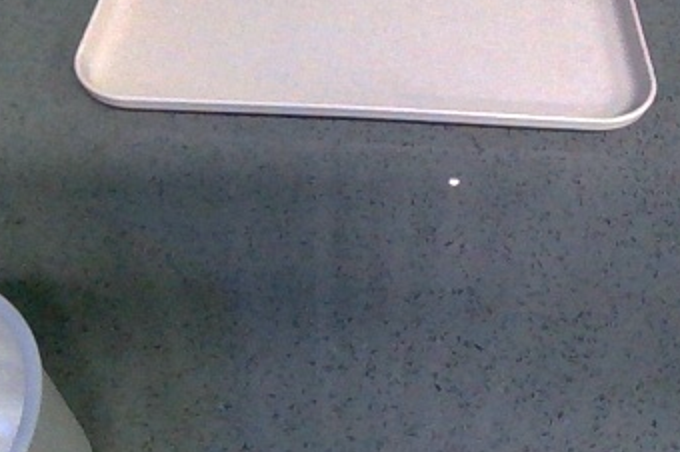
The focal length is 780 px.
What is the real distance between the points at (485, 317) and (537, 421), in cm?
4.9
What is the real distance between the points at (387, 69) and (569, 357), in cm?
18.5
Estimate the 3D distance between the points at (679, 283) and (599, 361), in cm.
5.8
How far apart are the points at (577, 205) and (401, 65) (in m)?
0.12
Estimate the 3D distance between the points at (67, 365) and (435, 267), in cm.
16.5
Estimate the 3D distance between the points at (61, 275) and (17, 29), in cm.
18.4
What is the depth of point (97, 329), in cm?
34.5
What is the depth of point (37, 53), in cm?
44.1
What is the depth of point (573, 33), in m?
0.46
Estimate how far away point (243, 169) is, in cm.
38.8
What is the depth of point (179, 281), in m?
0.35
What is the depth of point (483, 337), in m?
0.33
